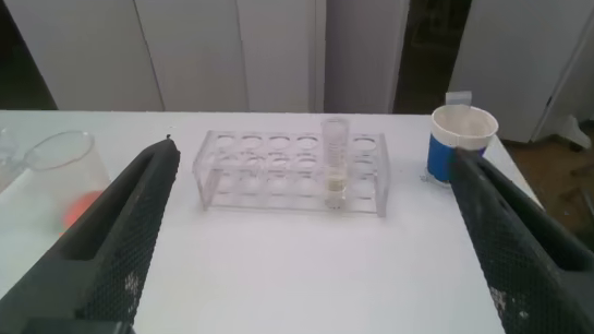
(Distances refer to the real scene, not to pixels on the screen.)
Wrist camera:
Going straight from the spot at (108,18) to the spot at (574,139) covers 203.8cm.
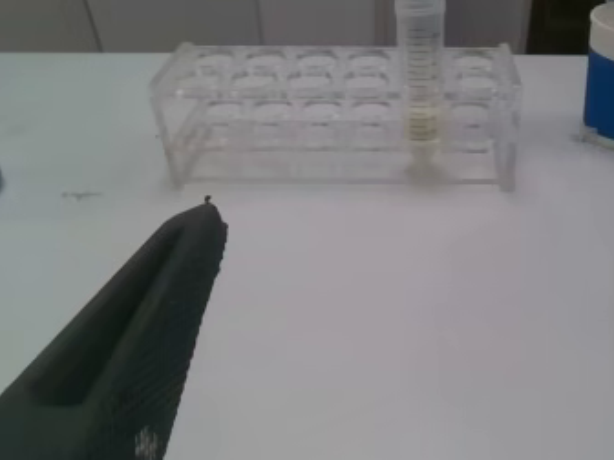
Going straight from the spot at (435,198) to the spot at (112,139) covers 26.7cm.
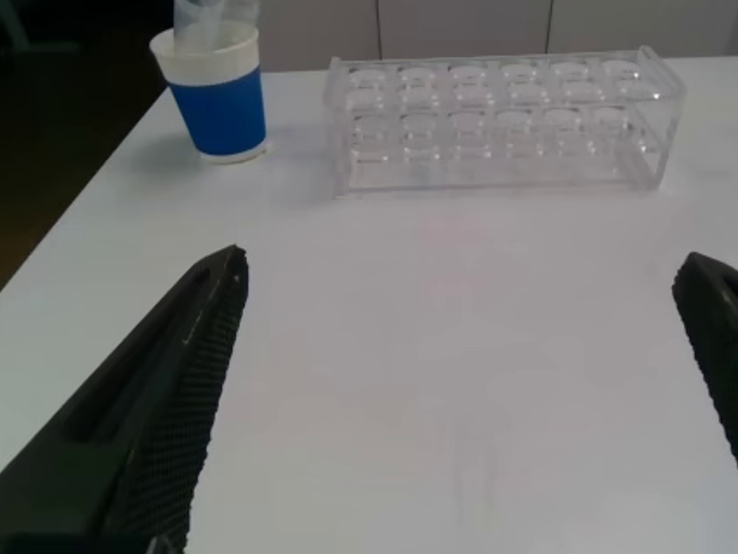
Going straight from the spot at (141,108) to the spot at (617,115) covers 243.6cm.
